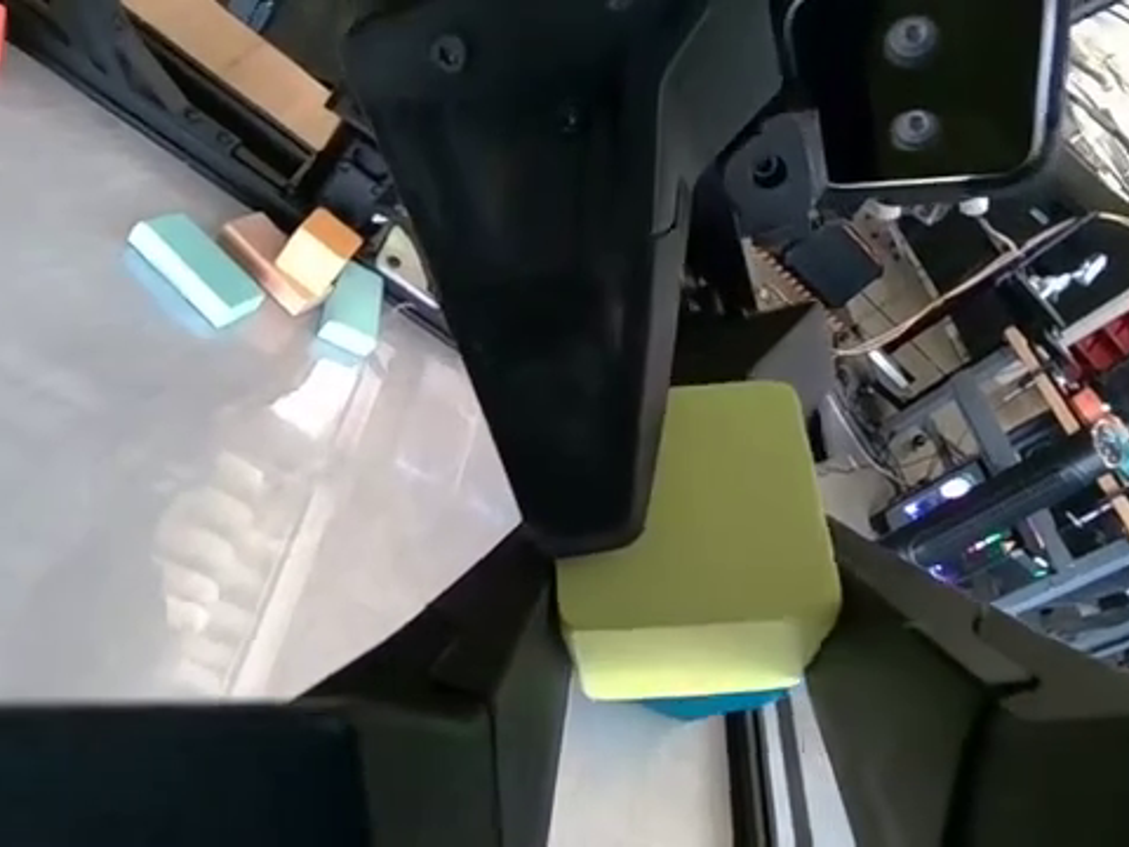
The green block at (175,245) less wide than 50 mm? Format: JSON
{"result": true}
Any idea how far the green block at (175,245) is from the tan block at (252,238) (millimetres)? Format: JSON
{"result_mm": 49}
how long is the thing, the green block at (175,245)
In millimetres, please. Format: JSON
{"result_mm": 66}
